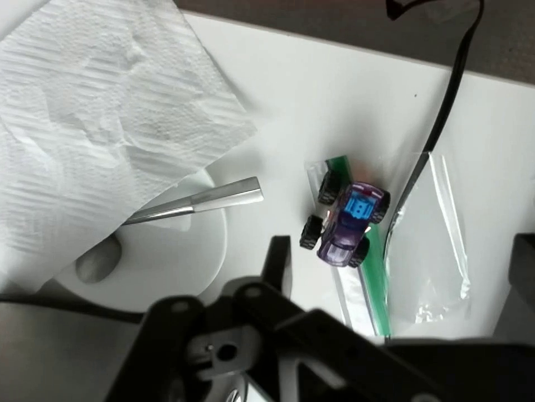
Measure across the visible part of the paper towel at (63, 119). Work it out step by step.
Actual size ≈ 15.5 cm
Opposite edges: (5, 36), (131, 215)
Size in the image = √((131 - 5)² + (215 - 36)²) = 219 px
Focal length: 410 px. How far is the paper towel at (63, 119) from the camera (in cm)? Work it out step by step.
Depth = focal length × actual size / size in the image = 410 × 15.5 / 219 = 29.0 cm
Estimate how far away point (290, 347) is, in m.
0.091
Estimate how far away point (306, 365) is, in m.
0.088
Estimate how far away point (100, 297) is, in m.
0.357
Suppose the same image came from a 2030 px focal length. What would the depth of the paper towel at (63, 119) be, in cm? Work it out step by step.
Depth = focal length × actual size / size in the image = 2030 × 15.5 / 219 = 143.7 cm
